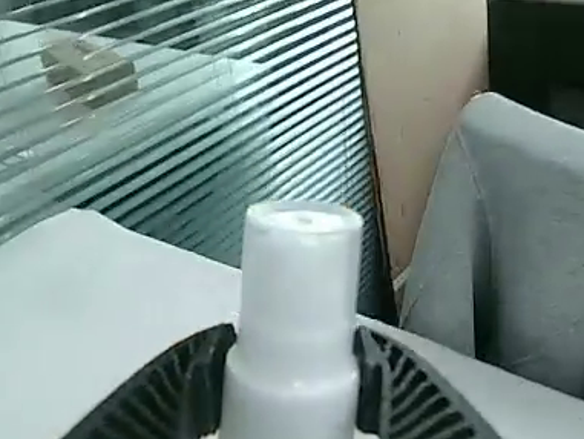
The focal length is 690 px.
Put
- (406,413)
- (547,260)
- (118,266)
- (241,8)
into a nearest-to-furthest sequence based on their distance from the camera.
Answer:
(406,413)
(547,260)
(118,266)
(241,8)

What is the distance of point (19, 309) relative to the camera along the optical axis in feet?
2.18

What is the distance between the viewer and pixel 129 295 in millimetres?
671

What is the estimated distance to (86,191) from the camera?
0.89 m

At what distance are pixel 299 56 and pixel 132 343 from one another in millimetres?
673

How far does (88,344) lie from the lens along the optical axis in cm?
61.3

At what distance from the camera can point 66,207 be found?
34.46 inches

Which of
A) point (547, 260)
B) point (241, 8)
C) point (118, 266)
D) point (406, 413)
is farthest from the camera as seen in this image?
point (241, 8)

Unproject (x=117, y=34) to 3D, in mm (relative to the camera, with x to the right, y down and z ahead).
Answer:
(-218, -230, 881)

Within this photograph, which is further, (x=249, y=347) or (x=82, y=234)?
(x=82, y=234)

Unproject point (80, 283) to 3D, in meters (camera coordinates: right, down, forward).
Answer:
(-0.212, 0.064, 0.694)

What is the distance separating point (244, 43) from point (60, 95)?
0.31 meters

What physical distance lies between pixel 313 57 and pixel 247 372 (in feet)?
3.57

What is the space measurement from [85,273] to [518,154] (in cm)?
44.6

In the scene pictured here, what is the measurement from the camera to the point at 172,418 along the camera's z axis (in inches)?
4.15

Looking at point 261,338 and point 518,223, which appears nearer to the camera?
point 261,338

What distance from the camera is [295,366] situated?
0.405ft

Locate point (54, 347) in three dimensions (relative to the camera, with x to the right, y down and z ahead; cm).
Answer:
(-21.1, 11.4, 61.4)

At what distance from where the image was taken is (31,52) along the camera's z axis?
80.3cm

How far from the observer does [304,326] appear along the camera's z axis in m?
0.12

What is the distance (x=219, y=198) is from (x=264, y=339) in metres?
0.96

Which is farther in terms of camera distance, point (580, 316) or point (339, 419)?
point (580, 316)

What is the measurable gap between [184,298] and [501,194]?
31.9cm
